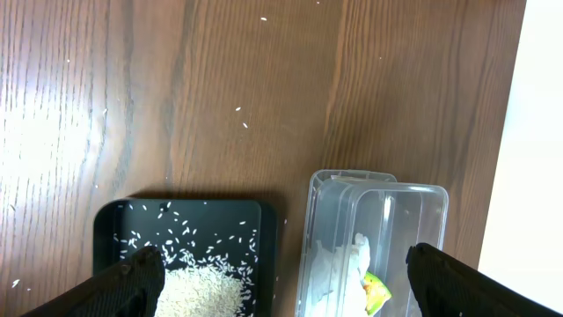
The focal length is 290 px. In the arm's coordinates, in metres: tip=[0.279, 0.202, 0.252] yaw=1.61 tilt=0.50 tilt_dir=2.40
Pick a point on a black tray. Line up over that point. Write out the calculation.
Black tray: pixel (126, 216)
Spot straight below the gripper: (204, 164)
Offset right in the picture ≈ -0.086 m
Offset up in the picture ≈ -0.056 m
Picture right, in the arm's axes = (cos(yaw), sin(yaw)) = (cos(1.61), sin(1.61)) = (-0.039, 0.999)
Picture up, in the arm's axes = (-sin(yaw), cos(yaw)) = (-0.999, -0.039)
Move = offset right × picture right + offset up × picture up = -0.086 × (-0.039, 0.999) + (-0.056) × (-0.999, -0.039) = (0.059, -0.084) m
Target = tip + move = (0.279, 0.202) + (0.059, -0.084) = (0.338, 0.118) m
Length of the move = √(0.059² + (-0.084)²) = 0.103 m
Lined up before the move (within 0.02 m)? 0.103 ≥ 0.02, so no
